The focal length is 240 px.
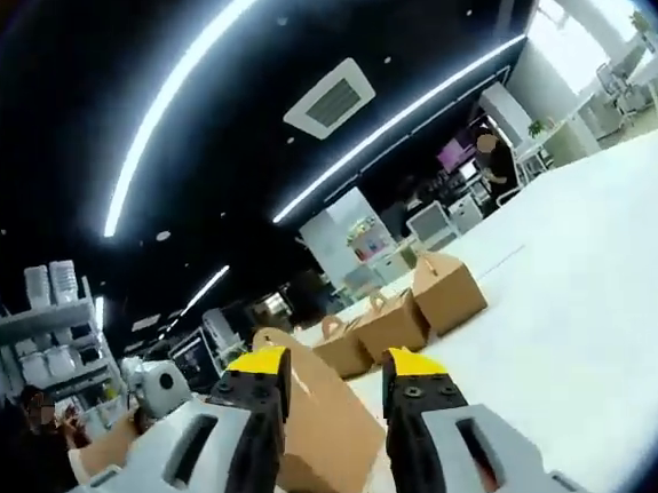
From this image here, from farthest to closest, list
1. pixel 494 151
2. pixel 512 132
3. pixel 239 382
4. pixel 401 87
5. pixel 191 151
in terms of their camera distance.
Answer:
pixel 512 132 → pixel 401 87 → pixel 191 151 → pixel 494 151 → pixel 239 382

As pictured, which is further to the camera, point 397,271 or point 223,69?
point 397,271

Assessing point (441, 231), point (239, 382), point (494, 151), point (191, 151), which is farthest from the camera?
point (441, 231)

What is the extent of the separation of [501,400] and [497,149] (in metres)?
2.439

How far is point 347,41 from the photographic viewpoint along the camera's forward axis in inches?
64.60

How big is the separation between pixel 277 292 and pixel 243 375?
5.515 meters

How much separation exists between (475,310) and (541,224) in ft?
0.970

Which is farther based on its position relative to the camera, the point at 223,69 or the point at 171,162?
the point at 171,162

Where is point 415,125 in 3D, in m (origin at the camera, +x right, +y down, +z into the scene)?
(1.864, -2.607, 4.485)

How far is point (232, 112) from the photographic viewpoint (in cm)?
184.4

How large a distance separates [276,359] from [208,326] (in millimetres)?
6031

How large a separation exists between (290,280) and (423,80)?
15.768ft

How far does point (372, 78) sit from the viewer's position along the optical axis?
7.678 feet

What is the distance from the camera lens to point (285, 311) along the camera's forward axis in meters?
5.312

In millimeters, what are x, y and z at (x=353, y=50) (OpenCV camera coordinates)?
(220, -1918, 1785)

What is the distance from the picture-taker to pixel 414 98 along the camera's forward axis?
315.9 centimetres

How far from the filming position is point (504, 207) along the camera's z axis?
2.726 feet

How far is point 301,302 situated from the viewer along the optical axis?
17.766 ft

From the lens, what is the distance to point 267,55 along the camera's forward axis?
4.734 feet

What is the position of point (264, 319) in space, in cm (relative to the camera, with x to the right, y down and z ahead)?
(-146.9, 168.2, 522.2)

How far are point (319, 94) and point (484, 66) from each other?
413.0 cm

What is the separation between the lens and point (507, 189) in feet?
5.778

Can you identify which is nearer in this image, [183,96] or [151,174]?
[183,96]
